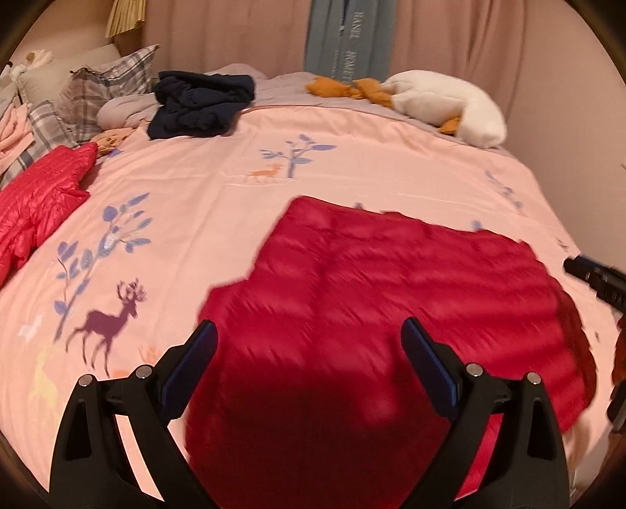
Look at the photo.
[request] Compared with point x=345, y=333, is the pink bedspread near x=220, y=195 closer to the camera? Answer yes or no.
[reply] No.
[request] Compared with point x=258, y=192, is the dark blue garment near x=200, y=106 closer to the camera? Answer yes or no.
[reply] No.
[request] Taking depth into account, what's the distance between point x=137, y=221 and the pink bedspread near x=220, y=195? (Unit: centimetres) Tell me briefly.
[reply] Taking depth into account, point x=137, y=221 and the pink bedspread near x=220, y=195 are 13.8 cm apart.
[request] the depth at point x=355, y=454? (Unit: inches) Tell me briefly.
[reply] The range from the camera to point x=355, y=454 is 3.0 in.
